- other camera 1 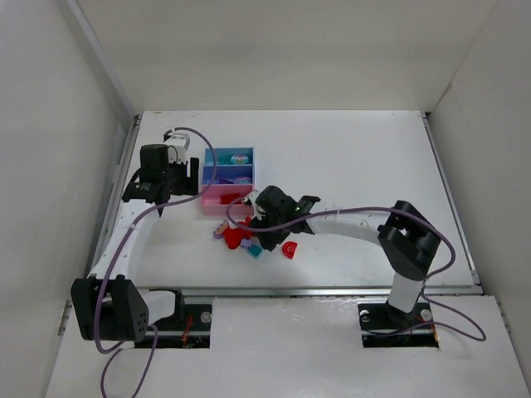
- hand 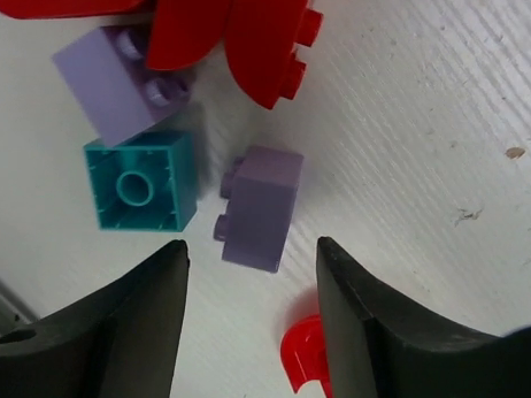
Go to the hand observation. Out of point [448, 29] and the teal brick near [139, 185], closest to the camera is point [448, 29].
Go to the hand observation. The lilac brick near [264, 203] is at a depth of 144 mm.
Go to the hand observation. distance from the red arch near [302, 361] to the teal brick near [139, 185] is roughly 98 mm
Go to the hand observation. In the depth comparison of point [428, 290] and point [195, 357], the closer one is point [428, 290].
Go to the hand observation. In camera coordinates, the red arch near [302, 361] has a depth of 189 mm.
